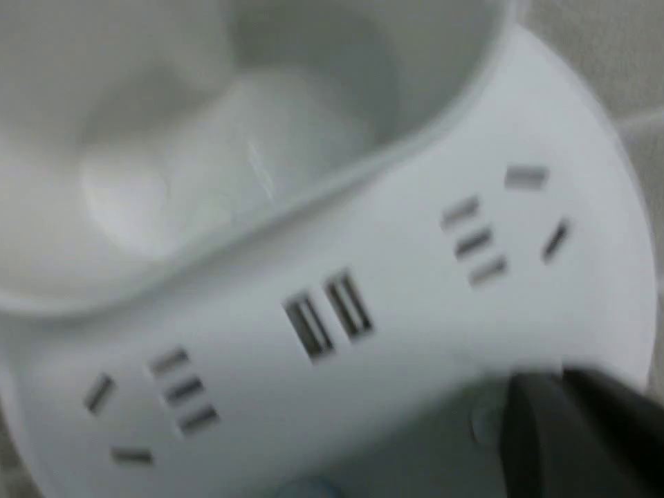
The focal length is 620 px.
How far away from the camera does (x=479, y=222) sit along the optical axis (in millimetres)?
117

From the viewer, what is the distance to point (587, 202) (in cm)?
11.9

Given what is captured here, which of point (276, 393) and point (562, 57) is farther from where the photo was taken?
point (562, 57)

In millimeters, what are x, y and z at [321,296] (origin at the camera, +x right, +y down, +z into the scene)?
(-2, 9, 116)

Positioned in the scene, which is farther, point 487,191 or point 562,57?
point 562,57

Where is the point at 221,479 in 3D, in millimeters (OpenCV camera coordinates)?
(-21, 43, 116)

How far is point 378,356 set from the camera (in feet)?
0.38

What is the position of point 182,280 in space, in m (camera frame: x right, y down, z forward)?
(-0.028, 0.006, 0.115)

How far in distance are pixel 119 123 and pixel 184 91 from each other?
0.01 metres

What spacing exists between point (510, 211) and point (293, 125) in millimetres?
46

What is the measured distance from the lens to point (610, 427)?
97mm

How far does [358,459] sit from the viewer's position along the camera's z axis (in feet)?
0.39

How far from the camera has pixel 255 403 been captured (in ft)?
0.38

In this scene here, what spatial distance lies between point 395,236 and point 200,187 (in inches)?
1.57

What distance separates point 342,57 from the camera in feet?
0.41

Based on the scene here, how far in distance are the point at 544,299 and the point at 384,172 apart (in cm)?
3.9

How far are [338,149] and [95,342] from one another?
0.06 meters

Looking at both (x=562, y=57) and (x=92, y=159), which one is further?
(x=562, y=57)

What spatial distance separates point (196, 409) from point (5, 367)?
3.7 centimetres

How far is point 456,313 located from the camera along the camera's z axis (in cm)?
11.7

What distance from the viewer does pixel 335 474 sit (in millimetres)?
117
